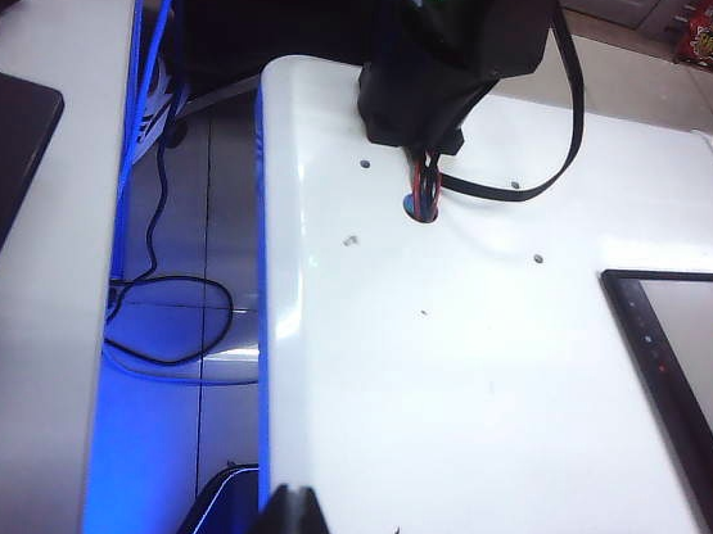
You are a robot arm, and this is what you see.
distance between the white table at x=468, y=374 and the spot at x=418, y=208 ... 0.09 m
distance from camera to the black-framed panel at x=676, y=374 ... 0.29 m
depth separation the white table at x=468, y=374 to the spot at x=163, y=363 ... 0.85 m
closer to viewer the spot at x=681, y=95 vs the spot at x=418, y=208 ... the spot at x=418, y=208
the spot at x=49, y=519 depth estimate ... 0.18 m
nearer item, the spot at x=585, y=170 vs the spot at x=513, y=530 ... the spot at x=513, y=530
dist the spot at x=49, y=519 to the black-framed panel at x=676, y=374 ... 0.28 m
